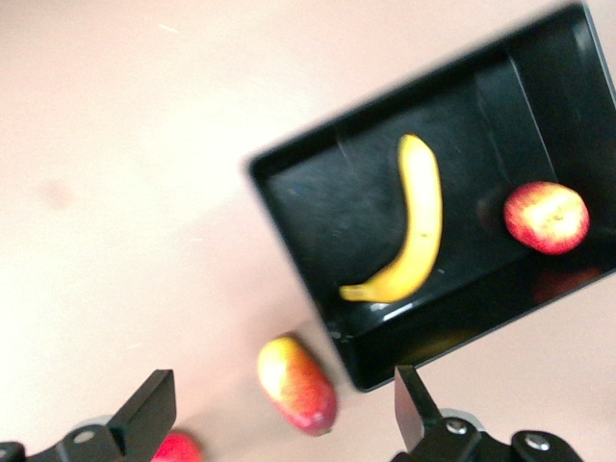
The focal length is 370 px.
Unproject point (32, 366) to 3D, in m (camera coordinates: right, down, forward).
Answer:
(-0.324, 0.152, 0.430)

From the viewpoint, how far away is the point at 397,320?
0.448 meters

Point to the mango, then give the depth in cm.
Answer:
(295, 382), 39.7 cm

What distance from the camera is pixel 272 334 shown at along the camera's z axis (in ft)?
1.450

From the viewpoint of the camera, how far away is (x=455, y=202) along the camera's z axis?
431 millimetres

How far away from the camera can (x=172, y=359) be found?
43.9cm

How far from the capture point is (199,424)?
0.453 m

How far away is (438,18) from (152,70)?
1.026ft

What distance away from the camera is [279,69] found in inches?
15.76

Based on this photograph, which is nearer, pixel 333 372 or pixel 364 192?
pixel 364 192

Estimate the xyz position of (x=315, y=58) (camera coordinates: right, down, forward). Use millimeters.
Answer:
(5, -191, 401)

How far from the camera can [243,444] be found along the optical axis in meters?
0.460

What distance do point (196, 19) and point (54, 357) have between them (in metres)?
0.412

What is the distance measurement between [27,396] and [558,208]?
0.622 metres

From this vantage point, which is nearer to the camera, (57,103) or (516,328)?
(57,103)

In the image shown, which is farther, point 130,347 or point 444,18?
point 130,347

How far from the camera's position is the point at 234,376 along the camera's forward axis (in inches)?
17.59

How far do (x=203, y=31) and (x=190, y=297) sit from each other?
292 millimetres
